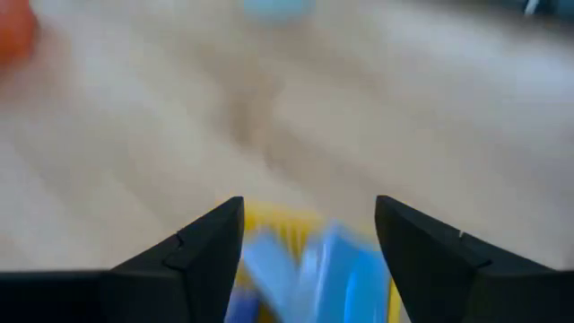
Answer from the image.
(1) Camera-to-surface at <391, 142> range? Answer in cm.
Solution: 24.7
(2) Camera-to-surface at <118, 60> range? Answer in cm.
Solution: 34.0
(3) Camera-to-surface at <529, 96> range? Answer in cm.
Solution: 24.8
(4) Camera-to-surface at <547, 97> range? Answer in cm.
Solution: 24.5
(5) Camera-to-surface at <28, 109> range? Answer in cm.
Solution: 32.3
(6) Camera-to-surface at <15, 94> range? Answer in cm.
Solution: 33.8
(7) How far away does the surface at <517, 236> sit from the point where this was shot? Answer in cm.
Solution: 20.1
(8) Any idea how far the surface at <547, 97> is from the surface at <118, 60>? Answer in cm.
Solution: 43.4
